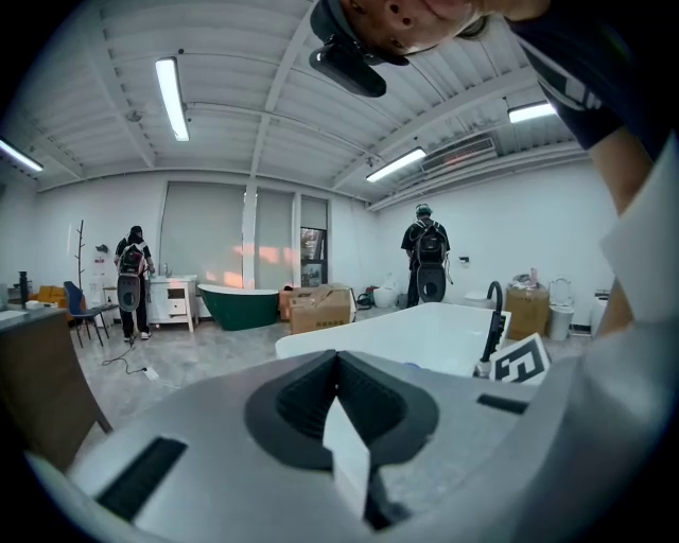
<question>Estimate the camera's range to the surface at column 389, row 170. Report lengths in feet. Answer in a sentence.</question>
<answer>The camera sees the surface at column 389, row 170 at a depth of 7.9 ft.</answer>
<question>Estimate the camera's range to the surface at column 271, row 238. Report lengths in feet. Answer in a sentence.</question>
<answer>The camera sees the surface at column 271, row 238 at a depth of 10.0 ft.</answer>
<question>Estimate the camera's range to the surface at column 354, row 203. Report lengths in feet. Answer in a sentence.</question>
<answer>The camera sees the surface at column 354, row 203 at a depth of 13.3 ft.</answer>
<question>Estimate the camera's range to the surface at column 318, row 189. Report lengths in feet. Answer in a sentence.</question>
<answer>The camera sees the surface at column 318, row 189 at a depth of 11.4 ft.</answer>
<question>Estimate the camera's range to the surface at column 291, row 248. Report lengths in feet. Answer in a sentence.</question>
<answer>The camera sees the surface at column 291, row 248 at a depth of 10.7 ft.</answer>
<question>Estimate the camera's range to the surface at column 337, row 172. Report lengths in feet. Answer in a sentence.</question>
<answer>The camera sees the surface at column 337, row 172 at a depth of 10.0 ft.</answer>
<question>distance camera the surface at column 369, row 339
Report lengths in feet. Answer in a sentence.</question>
<answer>The estimated depth of the surface at column 369, row 339 from the camera is 3.0 ft.</answer>
